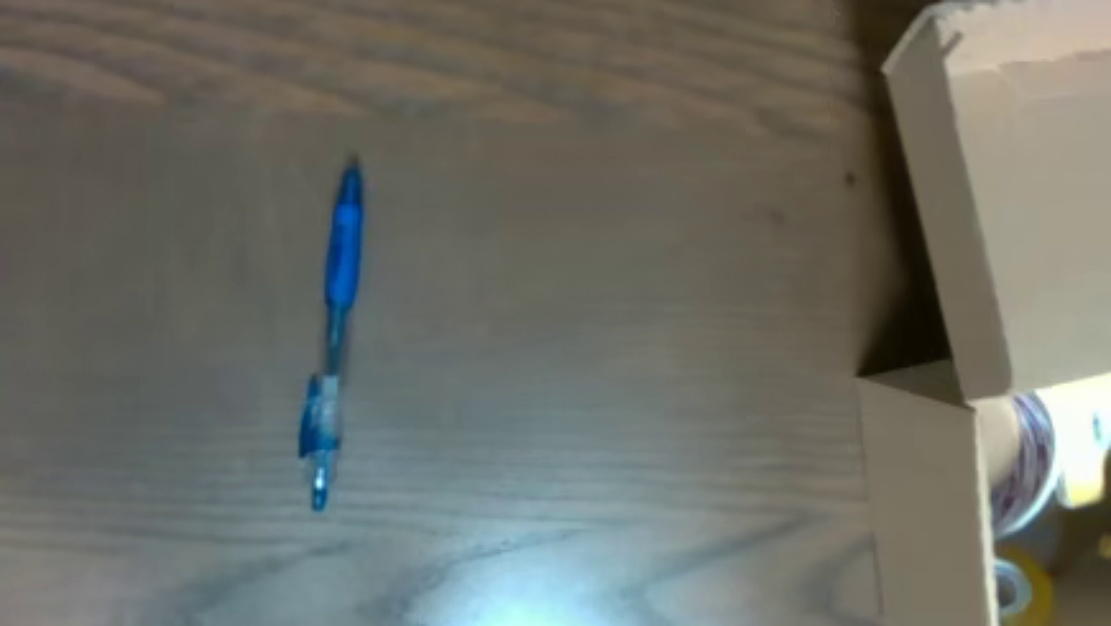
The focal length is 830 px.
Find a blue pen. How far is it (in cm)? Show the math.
Position in the image: (320, 417)
Endpoints: (312, 506), (350, 161)
Apparent size = √((350 − 312)² + (506 − 161)²) = 347 px
Actual size ≈ 14.5 cm
Depth = focal length × actual size / apparent size = 830 × 14.5 / 347 = 34.7 cm
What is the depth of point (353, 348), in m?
0.350
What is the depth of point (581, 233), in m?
0.365
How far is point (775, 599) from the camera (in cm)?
42.0
